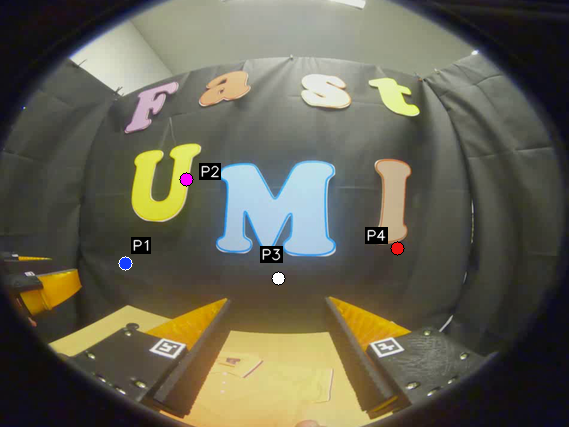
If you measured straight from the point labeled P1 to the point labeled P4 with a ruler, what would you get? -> approx. 38.1 inches
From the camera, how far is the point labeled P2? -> approx. 21.6 inches
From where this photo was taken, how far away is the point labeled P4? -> approx. 21.1 inches
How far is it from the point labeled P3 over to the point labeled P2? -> approx. 17.6 inches
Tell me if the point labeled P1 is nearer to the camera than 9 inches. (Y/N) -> N
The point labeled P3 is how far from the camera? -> approx. 20.8 inches
